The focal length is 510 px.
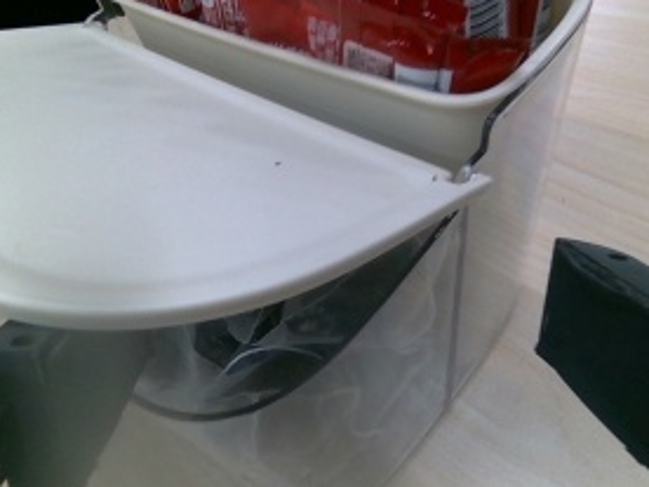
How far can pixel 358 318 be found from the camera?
11.7 centimetres

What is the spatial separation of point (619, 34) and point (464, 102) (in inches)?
11.82

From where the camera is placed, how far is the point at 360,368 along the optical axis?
0.118 metres

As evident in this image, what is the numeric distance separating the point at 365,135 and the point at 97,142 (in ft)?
0.195

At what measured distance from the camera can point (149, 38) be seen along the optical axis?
173 millimetres

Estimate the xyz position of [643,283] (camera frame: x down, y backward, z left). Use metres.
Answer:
(0.006, -0.082, -0.050)

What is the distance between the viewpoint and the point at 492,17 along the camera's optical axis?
118mm

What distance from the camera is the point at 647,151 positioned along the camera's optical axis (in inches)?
10.42

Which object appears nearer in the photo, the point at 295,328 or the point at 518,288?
the point at 295,328

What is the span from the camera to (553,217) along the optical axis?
0.816 feet

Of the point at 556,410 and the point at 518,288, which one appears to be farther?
the point at 518,288

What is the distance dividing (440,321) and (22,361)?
104mm

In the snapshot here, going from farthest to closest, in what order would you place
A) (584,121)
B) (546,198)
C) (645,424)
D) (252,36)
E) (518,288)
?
(584,121) → (546,198) → (518,288) → (252,36) → (645,424)

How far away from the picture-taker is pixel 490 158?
0.110 metres

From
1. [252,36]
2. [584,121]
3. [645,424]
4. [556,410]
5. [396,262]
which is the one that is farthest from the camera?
[584,121]

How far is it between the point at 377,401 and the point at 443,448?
72 millimetres

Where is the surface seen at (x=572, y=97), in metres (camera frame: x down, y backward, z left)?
(-0.085, -0.301, -0.144)

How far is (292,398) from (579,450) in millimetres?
126

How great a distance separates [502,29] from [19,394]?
12.2cm

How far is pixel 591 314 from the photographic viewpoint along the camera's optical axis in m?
0.088

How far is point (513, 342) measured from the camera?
0.697ft

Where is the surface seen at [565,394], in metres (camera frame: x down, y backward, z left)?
(0.056, -0.196, -0.090)

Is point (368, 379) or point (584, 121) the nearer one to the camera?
point (368, 379)
